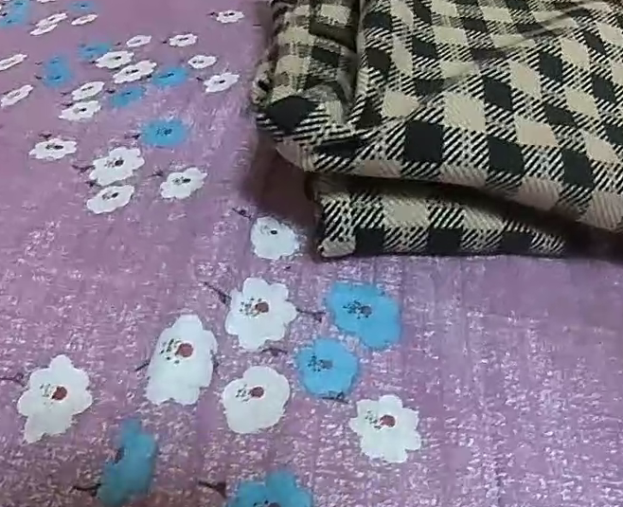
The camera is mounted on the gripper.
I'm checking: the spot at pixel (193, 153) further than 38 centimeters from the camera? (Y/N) N
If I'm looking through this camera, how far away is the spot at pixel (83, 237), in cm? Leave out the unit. 20.4
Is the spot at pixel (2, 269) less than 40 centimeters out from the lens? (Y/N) Y
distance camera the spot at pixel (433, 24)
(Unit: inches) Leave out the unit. 9.9
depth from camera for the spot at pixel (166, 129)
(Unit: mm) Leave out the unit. 262
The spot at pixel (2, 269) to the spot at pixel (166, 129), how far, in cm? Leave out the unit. 10.3
